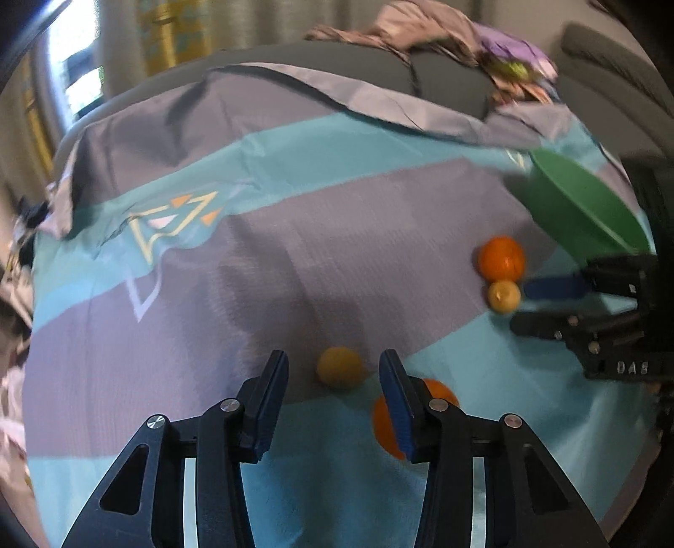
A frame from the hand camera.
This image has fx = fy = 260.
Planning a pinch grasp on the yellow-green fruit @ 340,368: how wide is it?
About 2.7 cm

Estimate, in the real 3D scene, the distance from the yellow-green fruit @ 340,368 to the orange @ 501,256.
About 15.0 cm

